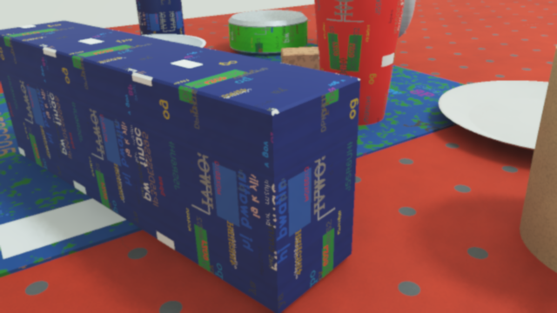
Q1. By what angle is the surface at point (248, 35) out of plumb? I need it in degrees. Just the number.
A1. 0

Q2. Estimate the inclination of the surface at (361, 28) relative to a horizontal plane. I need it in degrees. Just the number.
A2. 85

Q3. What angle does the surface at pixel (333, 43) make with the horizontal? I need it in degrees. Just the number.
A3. 84

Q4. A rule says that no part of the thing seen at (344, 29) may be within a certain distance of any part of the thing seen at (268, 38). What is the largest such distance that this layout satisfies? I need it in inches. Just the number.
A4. 6.3

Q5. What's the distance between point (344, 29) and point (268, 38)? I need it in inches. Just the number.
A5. 8.2

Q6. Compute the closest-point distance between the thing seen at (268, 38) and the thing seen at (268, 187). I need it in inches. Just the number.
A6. 8.8

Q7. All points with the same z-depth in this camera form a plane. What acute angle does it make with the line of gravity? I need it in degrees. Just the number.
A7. 25

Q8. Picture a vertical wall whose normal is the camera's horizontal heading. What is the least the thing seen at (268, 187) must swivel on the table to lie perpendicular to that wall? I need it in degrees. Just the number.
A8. 48

